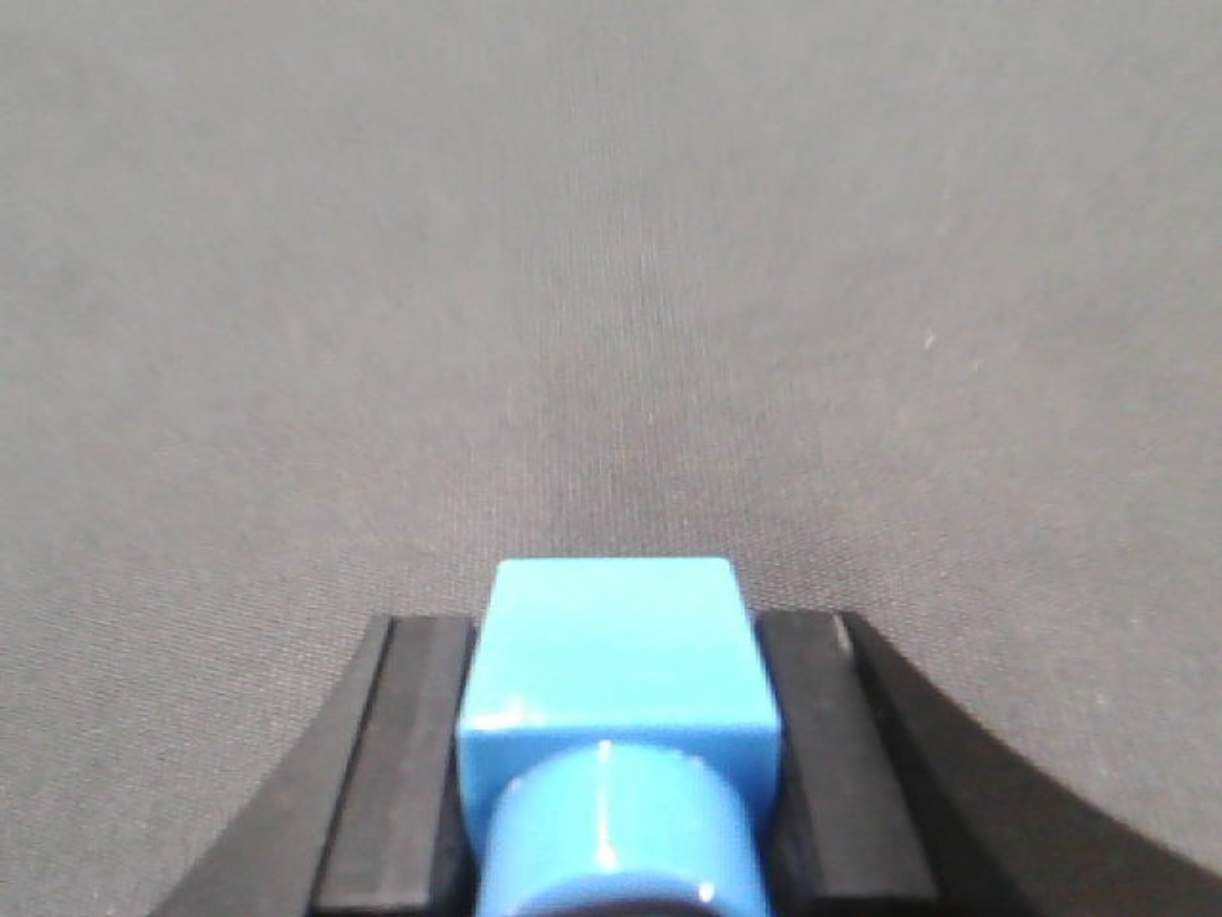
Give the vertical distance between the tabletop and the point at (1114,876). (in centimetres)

17.3

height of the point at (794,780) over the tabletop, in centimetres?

16.0

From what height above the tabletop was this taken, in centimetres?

24.7

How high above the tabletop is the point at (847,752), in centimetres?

15.8

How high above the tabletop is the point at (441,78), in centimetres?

0.0

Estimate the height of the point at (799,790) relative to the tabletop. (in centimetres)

16.1

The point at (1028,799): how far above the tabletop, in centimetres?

16.7

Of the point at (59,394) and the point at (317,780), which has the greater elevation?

point at (317,780)

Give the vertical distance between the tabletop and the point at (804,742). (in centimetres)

15.9

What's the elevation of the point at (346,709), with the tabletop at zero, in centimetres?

15.9

